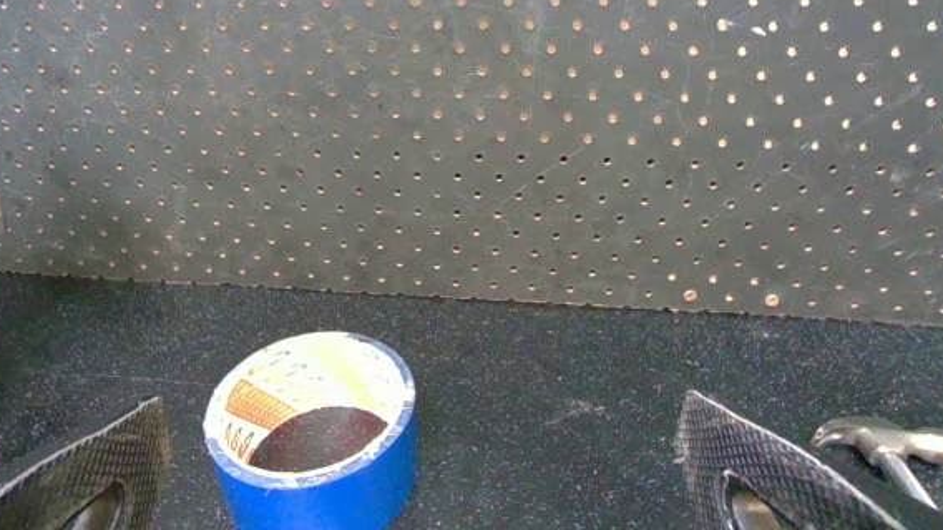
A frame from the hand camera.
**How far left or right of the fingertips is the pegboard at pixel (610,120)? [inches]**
right 4.1 inches

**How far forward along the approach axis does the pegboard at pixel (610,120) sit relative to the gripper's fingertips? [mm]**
237 millimeters

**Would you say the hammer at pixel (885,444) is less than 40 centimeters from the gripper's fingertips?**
yes

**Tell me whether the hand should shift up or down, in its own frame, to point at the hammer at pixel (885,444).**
down

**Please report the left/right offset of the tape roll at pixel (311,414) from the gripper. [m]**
left 0.063 meters

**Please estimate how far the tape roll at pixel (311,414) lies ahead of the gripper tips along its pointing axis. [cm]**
13.7 centimeters

